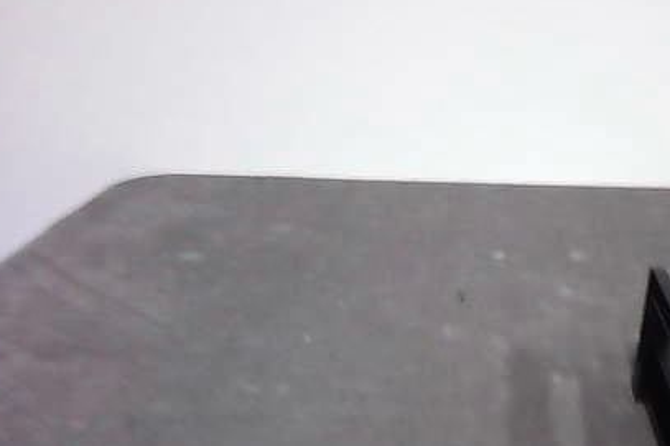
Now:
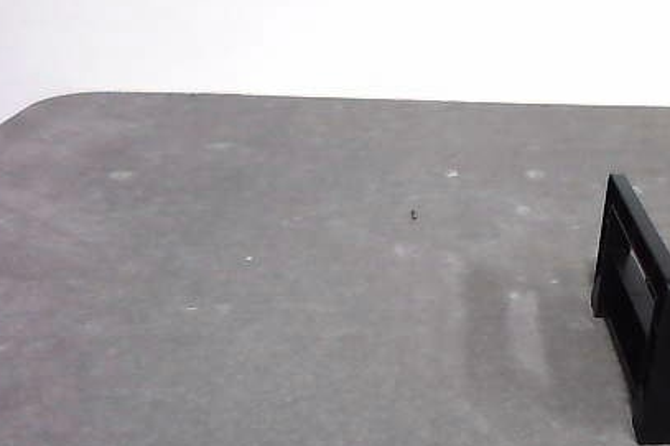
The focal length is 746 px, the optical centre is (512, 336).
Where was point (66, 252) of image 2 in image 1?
[139, 331]
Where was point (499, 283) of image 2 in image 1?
[543, 366]
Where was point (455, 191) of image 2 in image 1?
[501, 273]
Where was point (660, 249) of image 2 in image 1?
out of view
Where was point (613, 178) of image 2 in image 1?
[652, 269]
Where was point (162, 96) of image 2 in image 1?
[229, 179]
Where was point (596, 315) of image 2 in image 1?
[637, 400]
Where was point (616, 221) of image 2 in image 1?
[655, 310]
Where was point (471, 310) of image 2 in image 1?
[515, 392]
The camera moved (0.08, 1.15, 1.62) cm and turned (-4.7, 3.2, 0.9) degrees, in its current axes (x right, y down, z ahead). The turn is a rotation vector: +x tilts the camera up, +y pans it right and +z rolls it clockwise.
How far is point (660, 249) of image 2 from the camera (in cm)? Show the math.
In image 1: out of view, so can't triangulate
Depth ≈ 30.6 cm
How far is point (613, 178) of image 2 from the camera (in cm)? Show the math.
In image 1: (652, 269)
Lens distortion: small
Corrected for the turn = (652, 269) rotated by (4.7, -3.2, -0.9) degrees = (609, 206)
Disparity in y = 206 - 178 = 28 px
Pixels from centre = 206 - 336 = -130 px
Depth = (focal length × move down - pixels from centre × move ahead) / disparity = (746 × 1.15 - (-130) × 1.62) / 28 = (857.9 - (-210.6)) / 28 = 1068.5 / 28 = 38.2 cm
